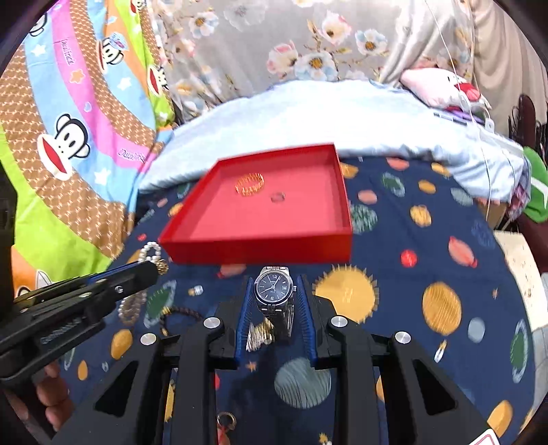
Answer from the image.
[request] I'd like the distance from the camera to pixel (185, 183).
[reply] 48.1cm
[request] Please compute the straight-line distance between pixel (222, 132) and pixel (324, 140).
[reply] 36.1cm
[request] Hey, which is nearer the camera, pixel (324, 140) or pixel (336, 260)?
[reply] pixel (336, 260)
